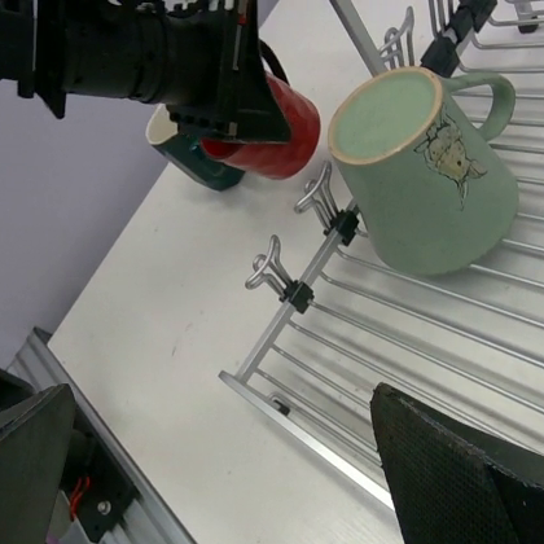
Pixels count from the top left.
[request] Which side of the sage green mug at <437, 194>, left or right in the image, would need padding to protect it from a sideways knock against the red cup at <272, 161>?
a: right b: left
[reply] b: left
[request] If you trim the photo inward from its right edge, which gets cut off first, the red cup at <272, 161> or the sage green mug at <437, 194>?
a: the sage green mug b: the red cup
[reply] a: the sage green mug
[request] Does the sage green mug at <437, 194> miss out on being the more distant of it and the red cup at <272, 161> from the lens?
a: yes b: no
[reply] a: yes
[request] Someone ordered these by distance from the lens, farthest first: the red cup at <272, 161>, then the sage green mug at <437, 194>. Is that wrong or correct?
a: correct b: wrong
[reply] a: correct
